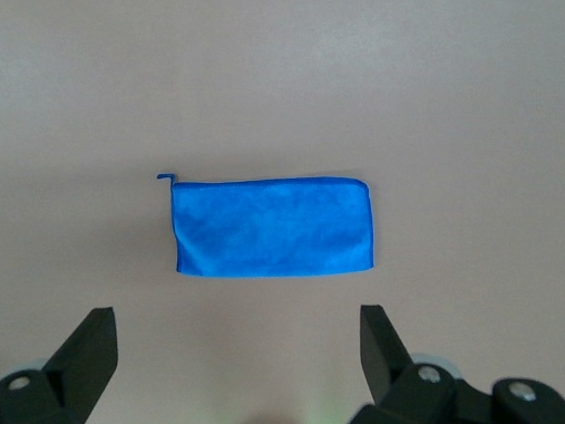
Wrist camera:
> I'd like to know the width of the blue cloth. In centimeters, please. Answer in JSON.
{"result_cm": 14.8}
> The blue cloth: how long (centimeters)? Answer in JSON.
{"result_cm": 29.7}
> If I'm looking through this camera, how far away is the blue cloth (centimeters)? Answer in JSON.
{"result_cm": 64.7}
